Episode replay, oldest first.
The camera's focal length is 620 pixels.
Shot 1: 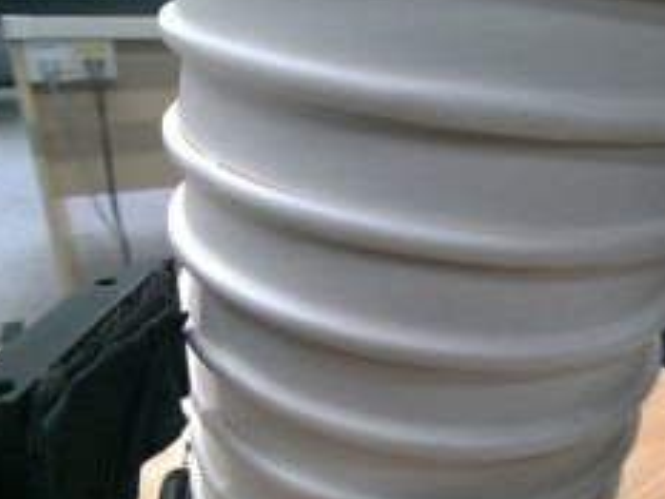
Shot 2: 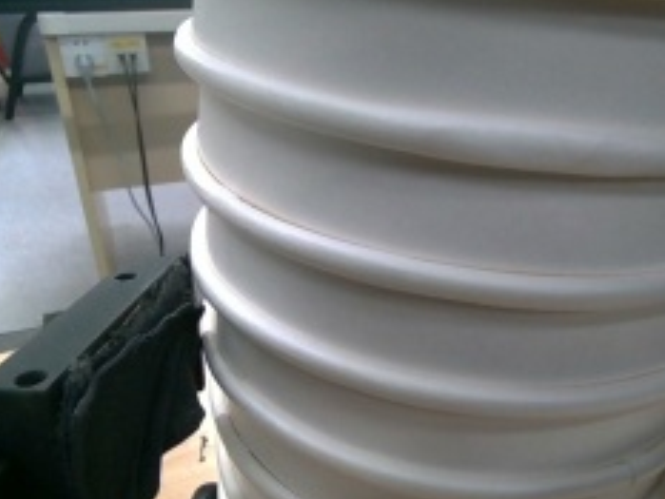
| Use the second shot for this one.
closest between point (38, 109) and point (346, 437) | point (346, 437) |
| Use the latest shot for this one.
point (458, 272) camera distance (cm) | 5.3 |
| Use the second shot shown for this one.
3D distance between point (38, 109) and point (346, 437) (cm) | 369.1 |
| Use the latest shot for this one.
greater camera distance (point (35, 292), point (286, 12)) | point (35, 292) |
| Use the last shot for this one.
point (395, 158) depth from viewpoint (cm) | 5.2 |
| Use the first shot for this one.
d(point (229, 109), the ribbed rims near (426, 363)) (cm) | 3.2 |
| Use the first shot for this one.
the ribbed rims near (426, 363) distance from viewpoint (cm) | 6.1 |
